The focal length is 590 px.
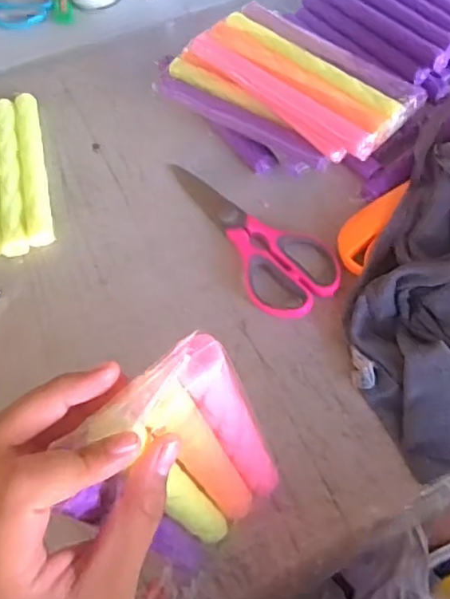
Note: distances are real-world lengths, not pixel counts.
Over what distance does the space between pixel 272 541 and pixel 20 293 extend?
28.4 cm

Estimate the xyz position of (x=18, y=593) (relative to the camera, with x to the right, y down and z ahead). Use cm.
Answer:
(-6.9, 9.7, 23.4)

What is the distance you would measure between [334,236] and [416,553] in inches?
9.43

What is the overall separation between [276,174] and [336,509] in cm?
28.3

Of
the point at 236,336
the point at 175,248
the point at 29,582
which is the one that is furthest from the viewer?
the point at 175,248

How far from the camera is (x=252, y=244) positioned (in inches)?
19.85

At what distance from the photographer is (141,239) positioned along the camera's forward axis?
539 millimetres

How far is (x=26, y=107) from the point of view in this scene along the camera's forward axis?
2.016 ft

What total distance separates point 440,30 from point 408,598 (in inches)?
19.79

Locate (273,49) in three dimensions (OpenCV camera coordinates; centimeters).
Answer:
(4.2, -22.0, 48.7)

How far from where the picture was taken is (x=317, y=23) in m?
0.620

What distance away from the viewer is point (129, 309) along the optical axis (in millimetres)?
504

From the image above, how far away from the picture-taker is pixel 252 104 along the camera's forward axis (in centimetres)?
50.7

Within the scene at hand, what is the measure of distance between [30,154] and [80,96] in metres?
0.102

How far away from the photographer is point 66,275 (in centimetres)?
52.9

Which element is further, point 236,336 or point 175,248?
point 175,248

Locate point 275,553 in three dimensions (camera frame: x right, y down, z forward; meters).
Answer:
(0.035, 0.157, 0.413)

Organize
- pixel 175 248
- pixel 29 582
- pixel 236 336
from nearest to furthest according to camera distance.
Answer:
pixel 29 582
pixel 236 336
pixel 175 248

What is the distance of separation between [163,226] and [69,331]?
120mm

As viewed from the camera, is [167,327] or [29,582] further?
[167,327]

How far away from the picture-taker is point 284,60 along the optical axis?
48.0 cm

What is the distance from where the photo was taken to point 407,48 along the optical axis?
557 millimetres

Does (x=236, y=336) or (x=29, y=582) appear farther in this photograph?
(x=236, y=336)
